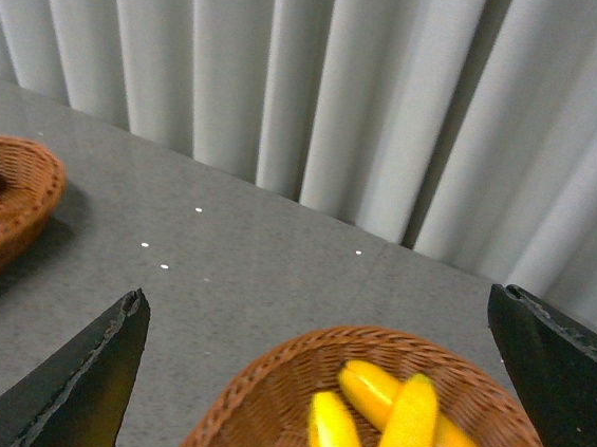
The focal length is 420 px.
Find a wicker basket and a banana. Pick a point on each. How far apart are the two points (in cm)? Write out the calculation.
Wicker basket: at (31, 172), depth ≈ 54.0 cm
Banana: at (331, 428), depth ≈ 29.8 cm
Difference across the image ≈ 40.6 cm
Depth difference = 54.0 − 29.8 = 24.2 cm
Straight-line distance = √(difference across the image² + depth difference²) = √(40.6² + 24.2²) = 47.3 cm
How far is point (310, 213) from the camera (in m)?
0.604
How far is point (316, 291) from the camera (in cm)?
48.0
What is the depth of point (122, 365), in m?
0.086
